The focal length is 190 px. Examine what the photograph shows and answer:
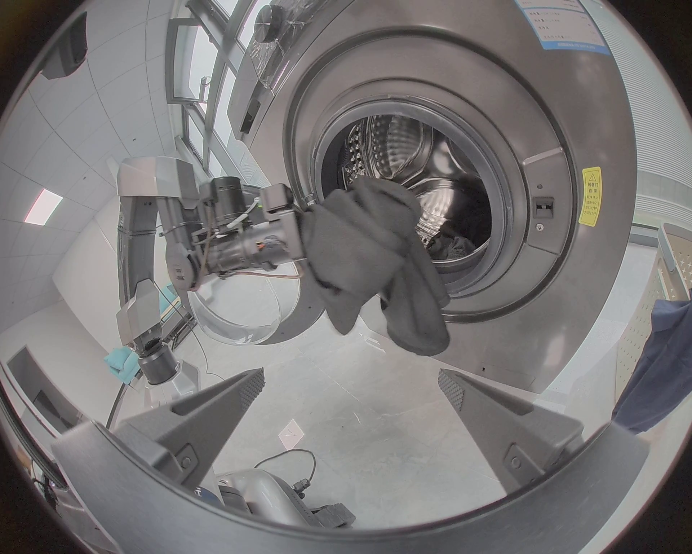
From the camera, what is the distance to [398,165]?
0.48 m

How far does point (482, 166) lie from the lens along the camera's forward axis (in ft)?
0.45

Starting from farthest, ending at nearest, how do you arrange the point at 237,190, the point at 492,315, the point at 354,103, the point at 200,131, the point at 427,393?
the point at 200,131
the point at 427,393
the point at 492,315
the point at 237,190
the point at 354,103

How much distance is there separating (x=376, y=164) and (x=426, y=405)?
2.160 ft

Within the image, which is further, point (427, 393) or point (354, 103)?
point (427, 393)

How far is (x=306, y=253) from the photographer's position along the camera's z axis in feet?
0.63

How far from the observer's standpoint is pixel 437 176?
16.58 inches

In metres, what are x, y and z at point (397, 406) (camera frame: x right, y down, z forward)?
(0.121, 0.305, 0.377)

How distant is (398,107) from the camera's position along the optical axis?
14.3 centimetres

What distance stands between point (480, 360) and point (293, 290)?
445mm

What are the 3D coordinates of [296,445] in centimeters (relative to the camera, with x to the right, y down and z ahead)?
(-12.9, 43.9, 37.4)

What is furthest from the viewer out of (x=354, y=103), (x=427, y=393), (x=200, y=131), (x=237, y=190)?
(x=200, y=131)

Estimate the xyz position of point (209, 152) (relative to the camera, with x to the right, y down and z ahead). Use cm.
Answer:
(-220.2, -200.9, 224.0)

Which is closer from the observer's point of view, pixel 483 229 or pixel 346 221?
pixel 346 221

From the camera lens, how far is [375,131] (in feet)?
1.44

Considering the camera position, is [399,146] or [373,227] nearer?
[373,227]

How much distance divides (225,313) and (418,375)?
1.752 feet

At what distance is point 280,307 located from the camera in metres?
0.44

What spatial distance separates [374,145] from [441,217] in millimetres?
289

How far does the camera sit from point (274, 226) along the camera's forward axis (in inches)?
7.65

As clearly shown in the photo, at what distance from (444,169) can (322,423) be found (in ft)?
2.35

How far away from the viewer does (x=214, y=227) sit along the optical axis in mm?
197

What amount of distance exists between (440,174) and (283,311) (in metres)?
0.53
